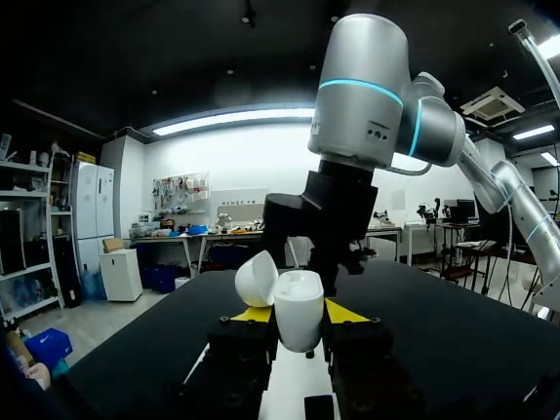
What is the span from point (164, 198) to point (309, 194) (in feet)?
11.95

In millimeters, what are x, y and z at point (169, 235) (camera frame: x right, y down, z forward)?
(-1620, 338, 2674)

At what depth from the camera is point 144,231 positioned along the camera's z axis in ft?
8.80

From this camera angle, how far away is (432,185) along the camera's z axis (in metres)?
3.00

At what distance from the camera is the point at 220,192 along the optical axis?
10.372 feet

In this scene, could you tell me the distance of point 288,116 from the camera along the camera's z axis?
112.11 inches

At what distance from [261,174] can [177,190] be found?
4.878ft

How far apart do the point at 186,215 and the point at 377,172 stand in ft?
10.51

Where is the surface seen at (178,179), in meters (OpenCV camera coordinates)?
(-1.755, -0.535, 3.206)

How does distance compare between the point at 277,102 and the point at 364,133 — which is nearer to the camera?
the point at 364,133

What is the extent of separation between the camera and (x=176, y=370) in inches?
6.70

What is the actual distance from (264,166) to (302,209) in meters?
3.08

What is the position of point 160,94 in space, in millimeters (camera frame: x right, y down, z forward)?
(-2172, -2071, 2776)

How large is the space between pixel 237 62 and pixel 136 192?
2746 mm

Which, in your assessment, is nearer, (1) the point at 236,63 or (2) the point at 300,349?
(2) the point at 300,349

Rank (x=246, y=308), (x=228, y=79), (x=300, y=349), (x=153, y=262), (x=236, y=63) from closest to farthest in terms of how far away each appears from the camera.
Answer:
(x=300, y=349) → (x=246, y=308) → (x=236, y=63) → (x=228, y=79) → (x=153, y=262)

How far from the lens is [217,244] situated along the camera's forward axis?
110.44 inches

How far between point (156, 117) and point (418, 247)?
16.884 feet

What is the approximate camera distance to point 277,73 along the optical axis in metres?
2.69

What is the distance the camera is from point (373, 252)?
9.173ft

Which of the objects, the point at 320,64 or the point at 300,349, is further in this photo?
the point at 320,64

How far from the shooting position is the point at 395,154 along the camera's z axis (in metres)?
3.08

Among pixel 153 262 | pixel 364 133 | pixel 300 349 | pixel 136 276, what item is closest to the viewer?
pixel 300 349
